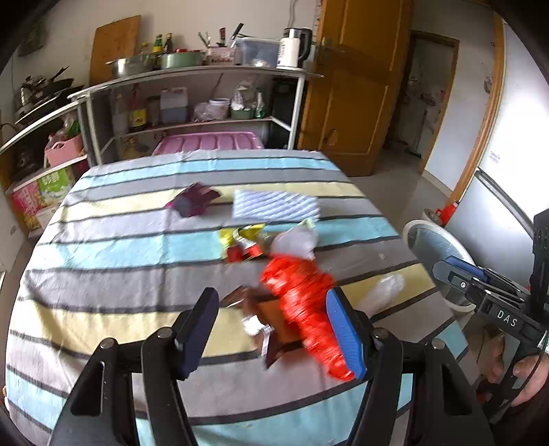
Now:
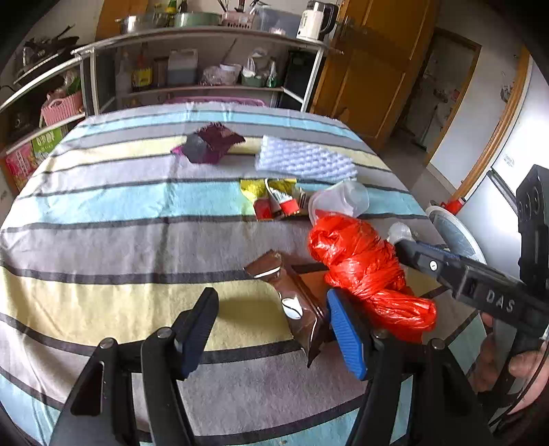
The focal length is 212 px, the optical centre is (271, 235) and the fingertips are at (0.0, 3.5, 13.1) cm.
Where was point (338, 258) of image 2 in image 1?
[282, 291]
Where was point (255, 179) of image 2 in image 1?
[231, 227]
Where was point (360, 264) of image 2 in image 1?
[296, 295]
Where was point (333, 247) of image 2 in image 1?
[278, 282]
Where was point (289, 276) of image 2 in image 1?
[251, 304]
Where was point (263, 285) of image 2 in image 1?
[234, 311]
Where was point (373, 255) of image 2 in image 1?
[308, 286]
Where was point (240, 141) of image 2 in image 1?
[217, 196]
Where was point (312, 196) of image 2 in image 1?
[274, 239]
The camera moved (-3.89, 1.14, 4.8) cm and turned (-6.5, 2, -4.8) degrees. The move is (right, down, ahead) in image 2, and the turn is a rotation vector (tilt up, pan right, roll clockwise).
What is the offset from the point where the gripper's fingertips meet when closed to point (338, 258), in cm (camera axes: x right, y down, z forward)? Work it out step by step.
In image 1: (282, 291)
Lens distortion: small
Without the rotation = (282, 291) rotated by (6.5, -2, 4.8) degrees = (271, 266)
Parallax in x = 271 - 338 = -67 px
Pixels from centre = 271 - 271 = 0 px
Depth = (focal length * move right - pixels from centre * move ahead) / parallax = (212 * (-3.89) - 0 * 4.8) / (-67) = (-824.68 - 0) / (-67) = -824.68 / (-67) = 12.3 cm
Right of the camera: about 4.1 cm
Down from the camera: about 1.4 cm
From the fingertips = (right, down, depth) - fingertips = (4.1, 1.4, 12.3) - (0.0, 3.5, 13.1) = (4.1, -2.1, -0.8) cm
Would closing now pinch that exact spot? no
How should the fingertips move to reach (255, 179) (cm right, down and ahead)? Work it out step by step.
In image 1: (231, 227)
Lens distortion: small
Without the rotation = (231, 227) rotated by (6.5, -2, 4.8) degrees = (225, 199)
Parallax in x = 225 - 255 = -30 px
Pixels from centre = 225 - 271 = -46 px
Depth = (focal length * move right - pixels from centre * move ahead) / parallax = (212 * (-3.89) - (-46) * 4.8) / (-30) = (-824.68 - (-220.8)) / (-30) = -603.88 / (-30) = 20.1 cm
Right of the camera: about -1.6 cm
Down from the camera: about -5.5 cm
From the fingertips = (right, down, depth) - fingertips = (-1.6, -5.5, 20.1) - (0.0, 3.5, 13.1) = (-1.6, -9.0, 7.0) cm
Would closing now pinch that exact spot? no
